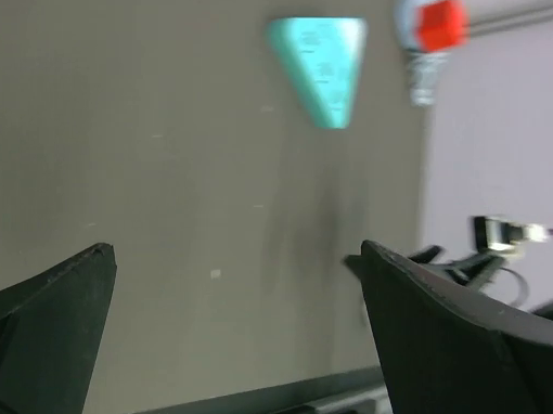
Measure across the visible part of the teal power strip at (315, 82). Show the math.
Physical span ≈ 11.7 cm
Opposite edges: (314, 120), (317, 18)
Apparent span = √((317 − 314)² + (120 − 18)²) = 102 px
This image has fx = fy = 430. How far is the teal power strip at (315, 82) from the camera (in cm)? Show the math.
Distance = focal length × physical span ÷ apparent span = 430 × 11.7 ÷ 102 = 49.3 cm
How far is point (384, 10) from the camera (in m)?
0.687
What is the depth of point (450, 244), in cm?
83.0
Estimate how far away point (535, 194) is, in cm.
75.7
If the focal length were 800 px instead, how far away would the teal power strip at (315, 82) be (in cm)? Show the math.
Distance = focal length × physical span ÷ apparent span = 800 × 11.7 ÷ 102 = 91.8 cm
